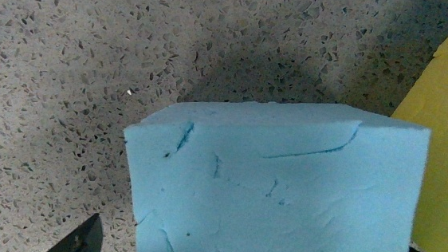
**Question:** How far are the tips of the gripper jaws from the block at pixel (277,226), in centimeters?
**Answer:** about 3.5 cm

